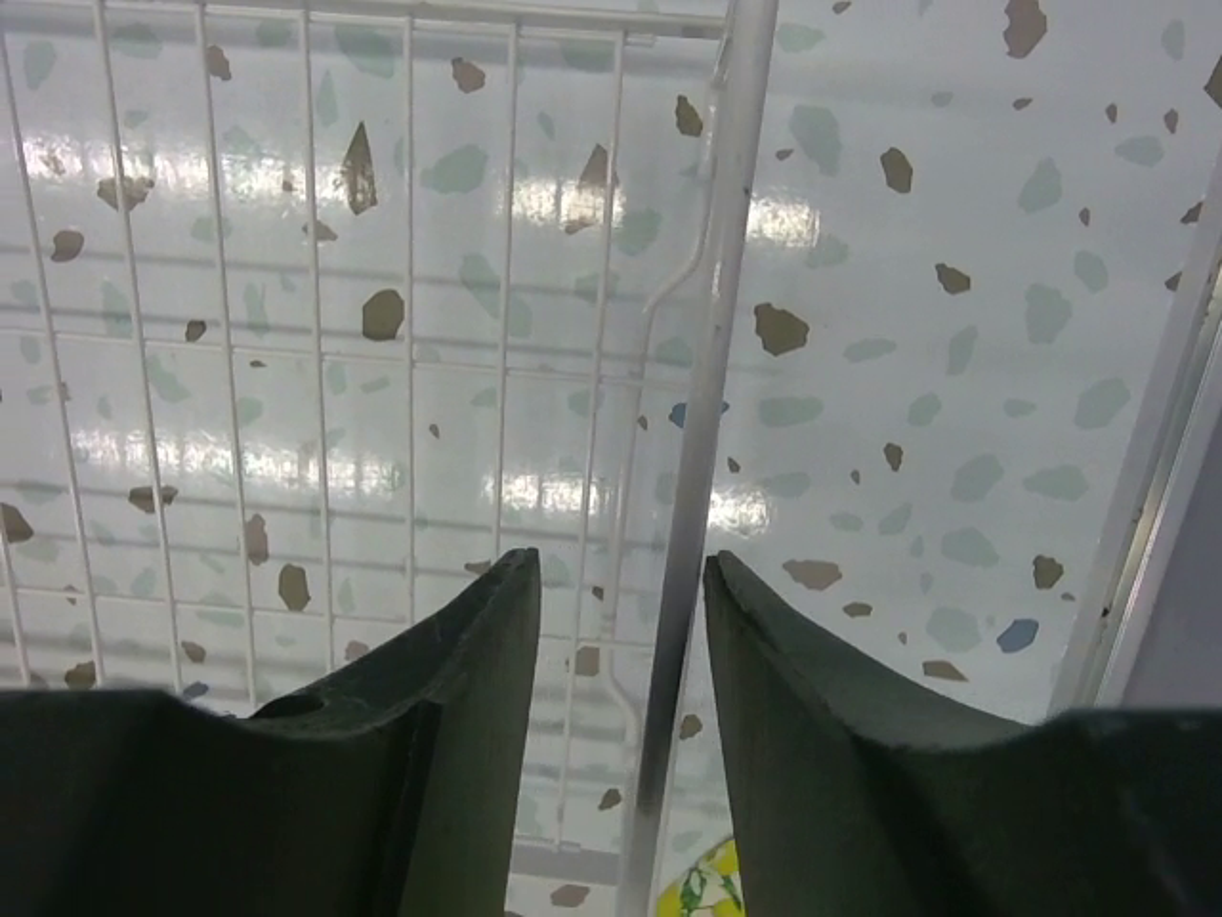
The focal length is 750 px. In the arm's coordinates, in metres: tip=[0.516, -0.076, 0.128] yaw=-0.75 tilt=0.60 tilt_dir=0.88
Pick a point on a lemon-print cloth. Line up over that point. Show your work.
Lemon-print cloth: at (707, 889)
Where the gripper would land: (636, 431)
Offset right in the picture ≈ 0.031 m
Offset up in the picture ≈ -0.194 m
Picture right, in the arm's axes = (cos(yaw), sin(yaw)) = (cos(-0.75), sin(-0.75)) = (0.732, -0.682)
Picture up, in the arm's axes = (-sin(yaw), cos(yaw)) = (0.682, 0.732)
Move = offset right · picture right + offset up · picture up = 0.031 · (0.732, -0.682) + (-0.194) · (0.682, 0.732) = (-0.110, -0.163) m
Goal = tip + move = (0.516, -0.076) + (-0.110, -0.163) = (0.406, -0.239) m
Length of the move = √((-0.110)² + (-0.163)²) = 0.197 m
Lined up before moving (within 0.02 m)? 0.197 ≥ 0.02, so no
